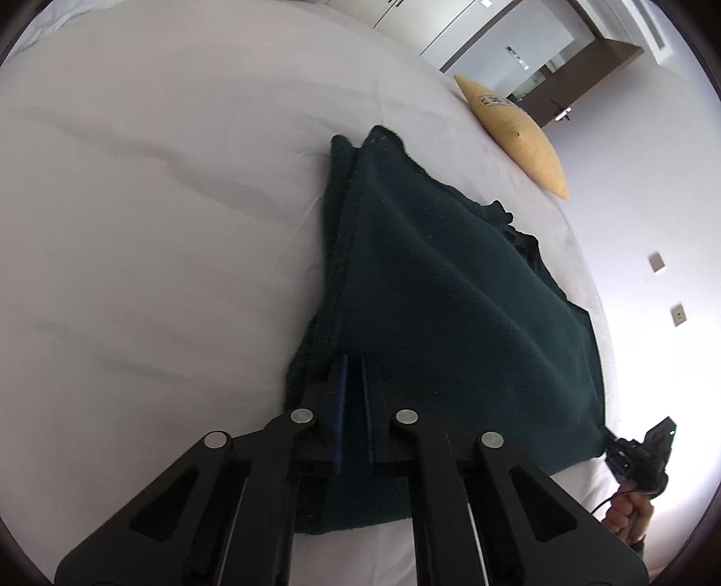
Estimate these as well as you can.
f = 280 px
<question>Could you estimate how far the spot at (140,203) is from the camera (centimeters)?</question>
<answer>Approx. 9.4 centimeters.</answer>
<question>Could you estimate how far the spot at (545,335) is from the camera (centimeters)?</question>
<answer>Approx. 22.5 centimeters.</answer>
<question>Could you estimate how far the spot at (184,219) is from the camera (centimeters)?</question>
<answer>Approx. 10.4 centimeters.</answer>
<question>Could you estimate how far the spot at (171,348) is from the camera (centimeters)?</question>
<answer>Approx. 8.4 centimeters.</answer>
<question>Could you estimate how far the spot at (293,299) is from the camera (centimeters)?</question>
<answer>Approx. 12.0 centimeters.</answer>
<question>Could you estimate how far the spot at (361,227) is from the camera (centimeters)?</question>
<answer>Approx. 15.0 centimeters.</answer>
